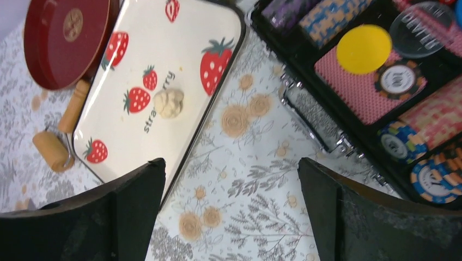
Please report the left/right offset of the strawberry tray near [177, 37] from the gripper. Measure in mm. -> 89 millimeters left
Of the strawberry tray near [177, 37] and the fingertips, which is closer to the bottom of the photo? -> the fingertips
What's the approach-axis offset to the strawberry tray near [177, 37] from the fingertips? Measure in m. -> 0.278 meters
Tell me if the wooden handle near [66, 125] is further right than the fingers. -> no
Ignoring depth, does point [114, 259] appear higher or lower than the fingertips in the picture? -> lower
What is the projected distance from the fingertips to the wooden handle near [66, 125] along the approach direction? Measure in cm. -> 22.3 centimeters
